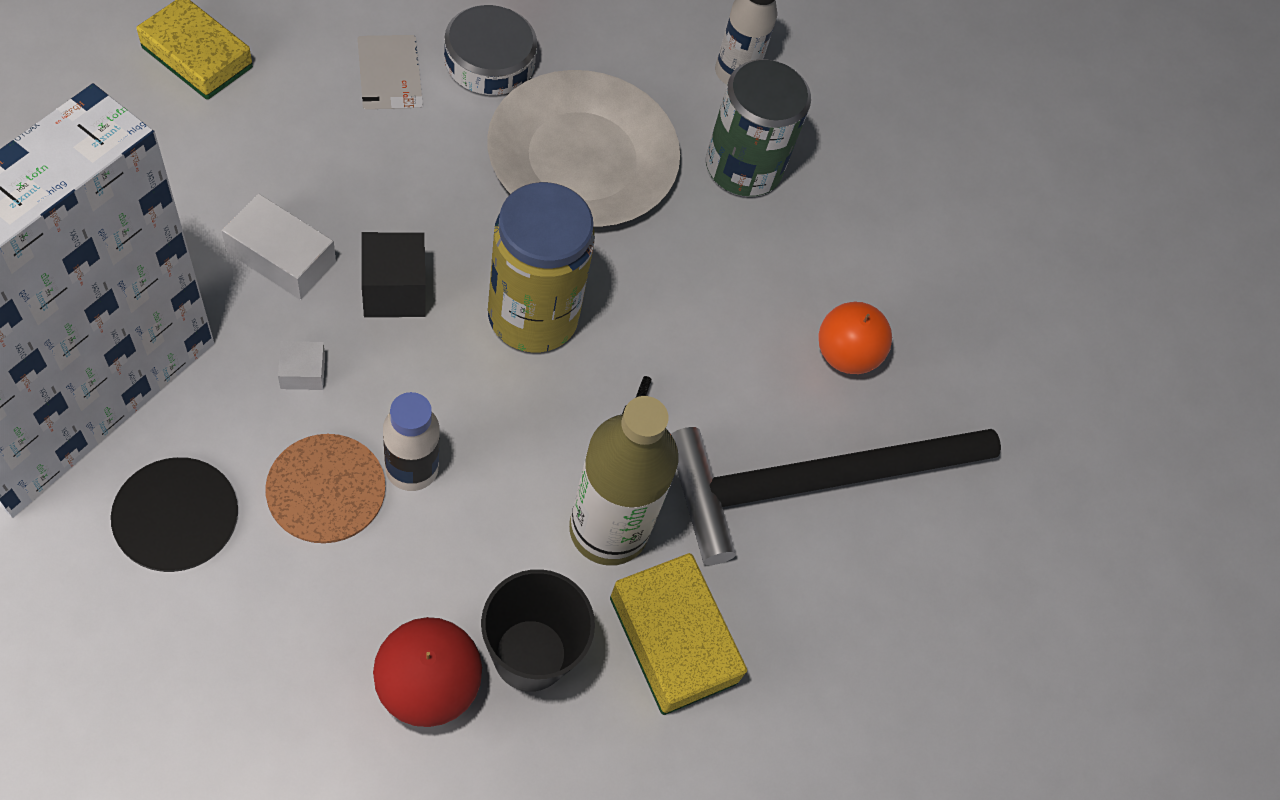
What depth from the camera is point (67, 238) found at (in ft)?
2.779

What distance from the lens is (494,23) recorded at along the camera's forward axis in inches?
49.01

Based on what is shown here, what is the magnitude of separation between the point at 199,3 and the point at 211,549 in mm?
544

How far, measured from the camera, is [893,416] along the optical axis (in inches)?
45.50

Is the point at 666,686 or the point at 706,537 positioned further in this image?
the point at 706,537

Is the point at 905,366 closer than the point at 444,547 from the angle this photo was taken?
No

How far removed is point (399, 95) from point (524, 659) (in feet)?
1.777

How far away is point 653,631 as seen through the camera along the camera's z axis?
99.9cm

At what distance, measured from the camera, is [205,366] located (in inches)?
42.73

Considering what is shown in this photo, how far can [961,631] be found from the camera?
107.4 centimetres

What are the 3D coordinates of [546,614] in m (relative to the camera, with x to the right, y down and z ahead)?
(-0.070, 0.161, 1.012)

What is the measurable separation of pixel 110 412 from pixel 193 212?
21.0 cm

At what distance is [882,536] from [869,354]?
152 millimetres

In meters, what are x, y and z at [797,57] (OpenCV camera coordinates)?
(0.155, -0.338, 1.326)

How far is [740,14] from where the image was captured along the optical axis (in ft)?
4.008

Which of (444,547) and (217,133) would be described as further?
(217,133)

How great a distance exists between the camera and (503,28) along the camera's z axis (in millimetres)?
1244
